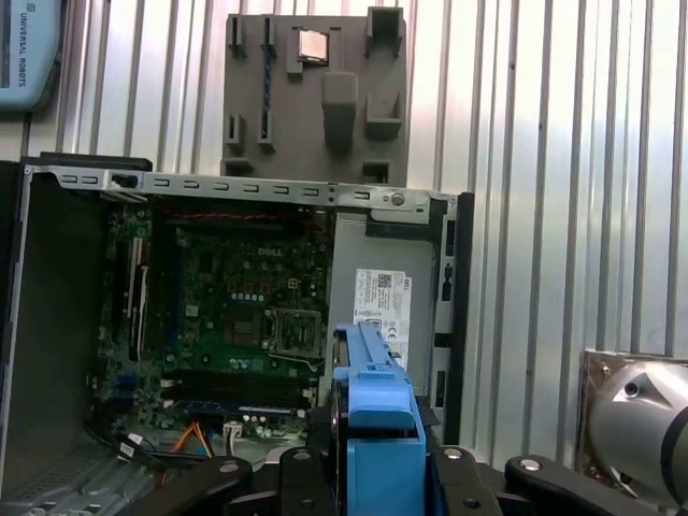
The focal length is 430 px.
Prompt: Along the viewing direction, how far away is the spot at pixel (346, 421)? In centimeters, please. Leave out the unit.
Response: 12.5

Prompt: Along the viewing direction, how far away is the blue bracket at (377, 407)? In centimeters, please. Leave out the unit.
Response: 12.2

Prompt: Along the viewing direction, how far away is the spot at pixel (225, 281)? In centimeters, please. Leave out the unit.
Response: 46.5

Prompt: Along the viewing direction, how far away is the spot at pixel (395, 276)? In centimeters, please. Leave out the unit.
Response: 32.6

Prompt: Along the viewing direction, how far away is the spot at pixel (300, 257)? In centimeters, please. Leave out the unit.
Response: 46.6

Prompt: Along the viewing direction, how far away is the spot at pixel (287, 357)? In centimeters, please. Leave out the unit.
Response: 46.0

